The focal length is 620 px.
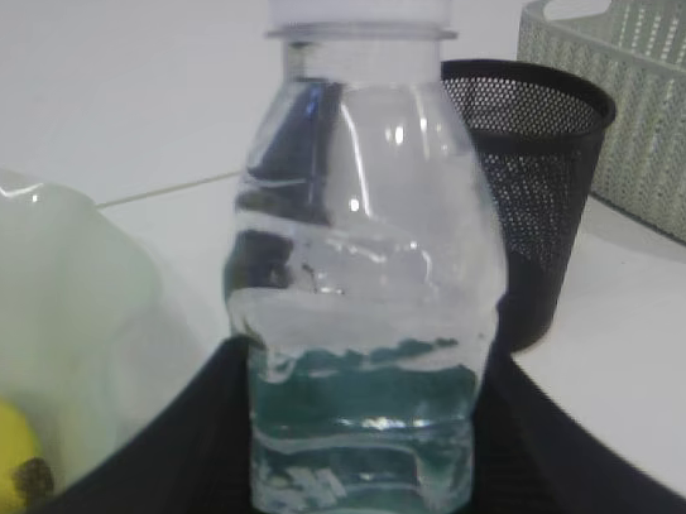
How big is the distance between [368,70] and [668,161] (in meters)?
0.273

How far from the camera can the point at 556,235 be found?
23.9 cm

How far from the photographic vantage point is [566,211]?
233 millimetres

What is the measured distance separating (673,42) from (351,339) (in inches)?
17.45

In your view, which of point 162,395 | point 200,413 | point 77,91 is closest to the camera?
point 200,413

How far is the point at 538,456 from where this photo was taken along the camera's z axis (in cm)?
8.0

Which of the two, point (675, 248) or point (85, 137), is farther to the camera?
point (85, 137)

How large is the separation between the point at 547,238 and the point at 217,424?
0.179 metres

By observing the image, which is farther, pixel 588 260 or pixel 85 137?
pixel 85 137

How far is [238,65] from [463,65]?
0.316m

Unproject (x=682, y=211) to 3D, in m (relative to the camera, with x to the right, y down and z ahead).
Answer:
(0.178, -0.024, 0.325)

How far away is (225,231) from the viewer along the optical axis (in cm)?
33.8

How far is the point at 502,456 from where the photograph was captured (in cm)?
8.5

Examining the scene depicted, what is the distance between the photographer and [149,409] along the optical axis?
0.791ft

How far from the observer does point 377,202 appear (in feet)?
0.326

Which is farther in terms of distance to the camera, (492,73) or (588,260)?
(588,260)

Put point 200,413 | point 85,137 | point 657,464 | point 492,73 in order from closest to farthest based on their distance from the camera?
1. point 200,413
2. point 657,464
3. point 492,73
4. point 85,137

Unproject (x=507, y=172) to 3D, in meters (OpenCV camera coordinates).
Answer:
(0.058, -0.030, 0.218)

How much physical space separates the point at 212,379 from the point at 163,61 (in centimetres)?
49.6

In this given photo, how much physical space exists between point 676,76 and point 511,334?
0.152m

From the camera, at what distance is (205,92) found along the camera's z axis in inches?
19.26

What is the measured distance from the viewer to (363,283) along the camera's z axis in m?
0.098

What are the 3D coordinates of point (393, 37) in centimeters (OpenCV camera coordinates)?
(0.8, -3.5, 9.7)
